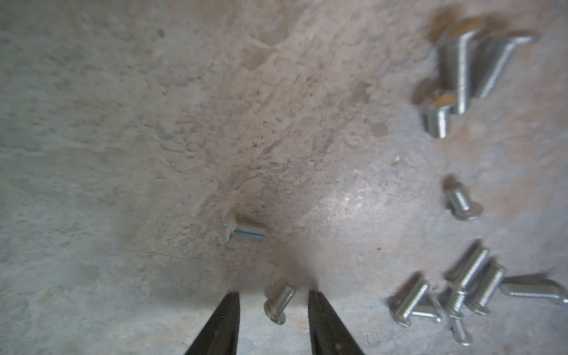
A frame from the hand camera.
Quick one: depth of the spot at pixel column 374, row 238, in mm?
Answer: Its depth is about 81 millimeters.
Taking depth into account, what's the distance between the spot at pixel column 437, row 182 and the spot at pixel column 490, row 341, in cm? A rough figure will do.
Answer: approx 11 centimeters
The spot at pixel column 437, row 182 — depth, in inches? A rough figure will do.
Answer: Maybe 3 inches.
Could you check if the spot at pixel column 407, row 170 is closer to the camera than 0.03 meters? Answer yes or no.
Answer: No
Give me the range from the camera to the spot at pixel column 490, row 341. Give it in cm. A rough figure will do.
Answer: Depth: 11 centimeters.
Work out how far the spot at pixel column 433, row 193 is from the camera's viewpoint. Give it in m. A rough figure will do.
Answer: Approximately 0.07 meters.
